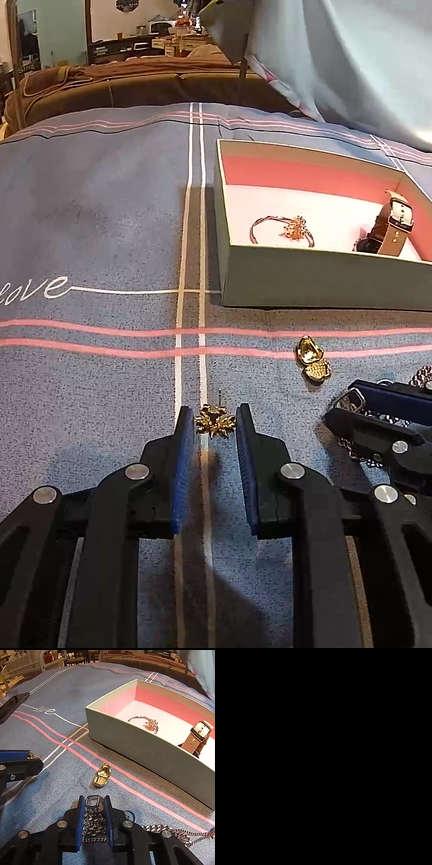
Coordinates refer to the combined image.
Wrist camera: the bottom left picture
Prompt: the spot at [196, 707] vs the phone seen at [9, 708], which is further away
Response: the phone seen at [9, 708]

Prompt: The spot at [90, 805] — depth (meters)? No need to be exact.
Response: 0.11m

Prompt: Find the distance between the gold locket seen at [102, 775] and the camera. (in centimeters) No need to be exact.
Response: 14cm

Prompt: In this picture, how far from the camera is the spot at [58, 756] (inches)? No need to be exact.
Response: 6in

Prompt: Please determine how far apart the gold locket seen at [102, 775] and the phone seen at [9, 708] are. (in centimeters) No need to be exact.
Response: 32cm

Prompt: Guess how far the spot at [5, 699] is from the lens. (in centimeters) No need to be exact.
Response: 30cm

